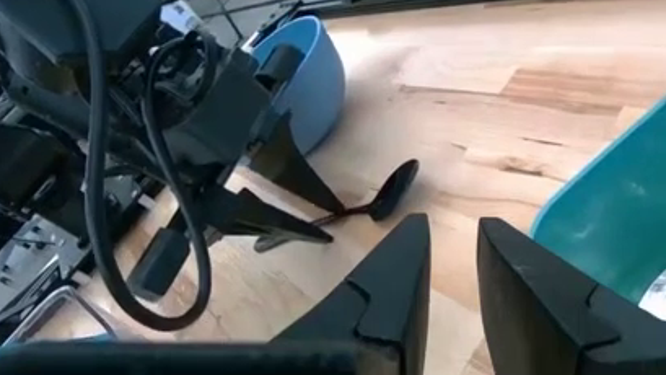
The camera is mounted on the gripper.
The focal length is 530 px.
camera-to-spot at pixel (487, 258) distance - 89 mm
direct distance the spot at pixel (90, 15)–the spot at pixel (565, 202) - 214 mm
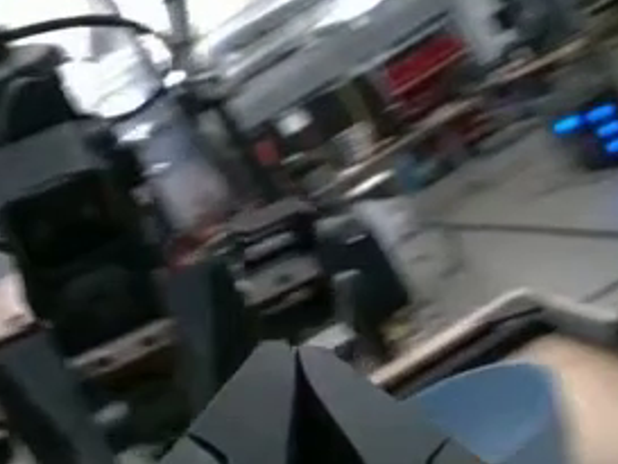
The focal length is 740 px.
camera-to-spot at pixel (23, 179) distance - 265 mm
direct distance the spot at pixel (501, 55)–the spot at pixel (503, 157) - 798 mm
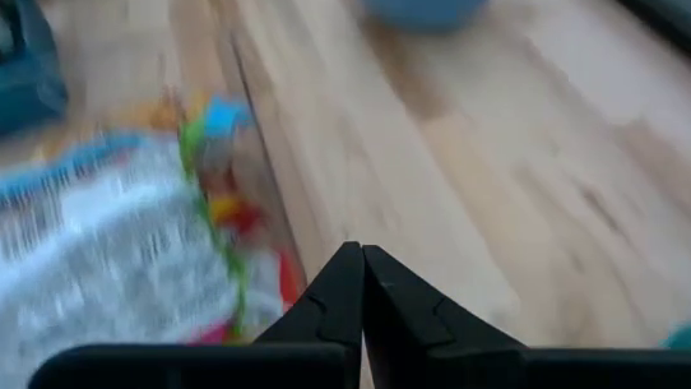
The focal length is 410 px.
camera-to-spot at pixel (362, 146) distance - 321 mm
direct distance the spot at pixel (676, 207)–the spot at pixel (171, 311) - 307 mm
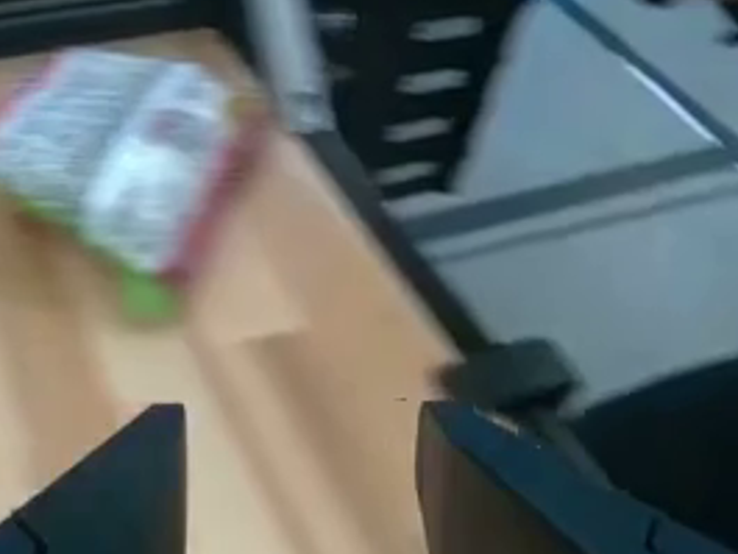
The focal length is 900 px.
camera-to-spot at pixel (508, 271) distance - 1638 mm
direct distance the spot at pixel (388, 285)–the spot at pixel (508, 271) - 1239 mm
